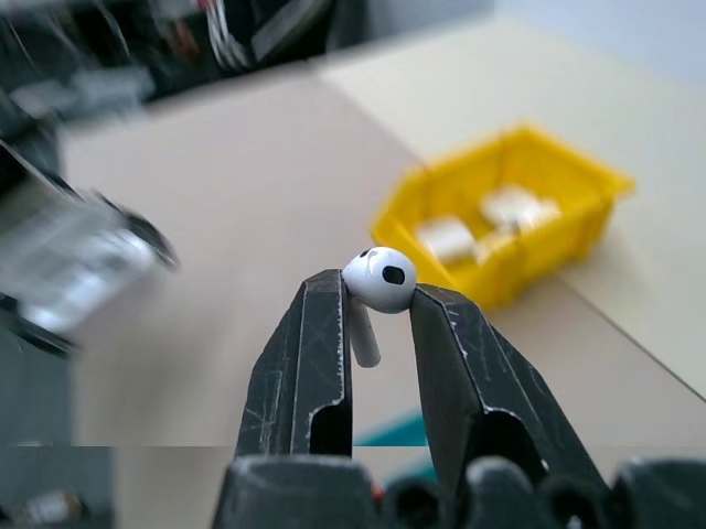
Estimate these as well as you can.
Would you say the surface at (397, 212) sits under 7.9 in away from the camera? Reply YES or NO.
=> NO
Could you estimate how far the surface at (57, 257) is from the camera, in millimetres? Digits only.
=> 173
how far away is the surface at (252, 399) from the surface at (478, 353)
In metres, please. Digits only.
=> 0.034
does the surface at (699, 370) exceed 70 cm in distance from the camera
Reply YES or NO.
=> NO
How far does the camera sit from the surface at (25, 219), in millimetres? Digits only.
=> 171
